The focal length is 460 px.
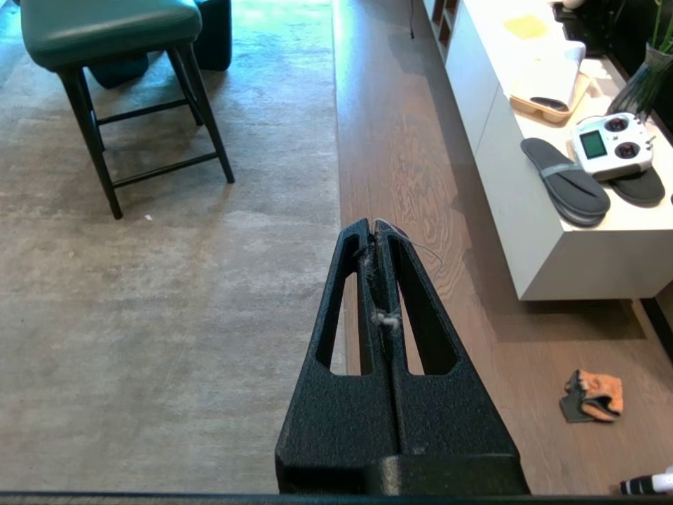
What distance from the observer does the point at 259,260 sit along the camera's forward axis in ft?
4.673

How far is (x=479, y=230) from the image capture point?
4.987 feet

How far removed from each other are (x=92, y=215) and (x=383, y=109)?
3.911 ft

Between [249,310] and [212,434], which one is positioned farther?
[249,310]

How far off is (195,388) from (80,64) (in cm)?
86.5

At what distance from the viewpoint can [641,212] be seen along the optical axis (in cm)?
103.1

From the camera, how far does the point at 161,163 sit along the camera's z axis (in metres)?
1.679

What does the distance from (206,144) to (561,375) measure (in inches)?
56.72

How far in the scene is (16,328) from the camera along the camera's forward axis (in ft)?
4.146

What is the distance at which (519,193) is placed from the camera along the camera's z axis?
4.014 feet

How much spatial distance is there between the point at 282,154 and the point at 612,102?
1071 millimetres

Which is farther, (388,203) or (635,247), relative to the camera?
(388,203)

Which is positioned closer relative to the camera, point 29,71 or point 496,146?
point 496,146

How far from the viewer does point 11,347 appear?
122.9cm

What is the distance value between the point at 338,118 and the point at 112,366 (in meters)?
1.242

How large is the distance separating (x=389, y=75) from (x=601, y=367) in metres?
1.473

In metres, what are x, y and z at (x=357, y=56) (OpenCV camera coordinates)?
(0.096, -0.925, 2.154)

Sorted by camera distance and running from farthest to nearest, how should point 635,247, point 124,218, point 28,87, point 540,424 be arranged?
point 28,87, point 124,218, point 540,424, point 635,247

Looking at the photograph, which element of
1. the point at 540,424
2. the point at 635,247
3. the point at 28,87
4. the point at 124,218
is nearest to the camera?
the point at 635,247

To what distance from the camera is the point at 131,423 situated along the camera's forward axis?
1.115 metres

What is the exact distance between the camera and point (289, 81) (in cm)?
201.3

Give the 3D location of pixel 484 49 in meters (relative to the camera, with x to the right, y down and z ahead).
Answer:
(0.480, -0.660, 1.483)

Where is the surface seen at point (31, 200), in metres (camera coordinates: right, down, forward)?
(-1.063, -0.179, 1.559)
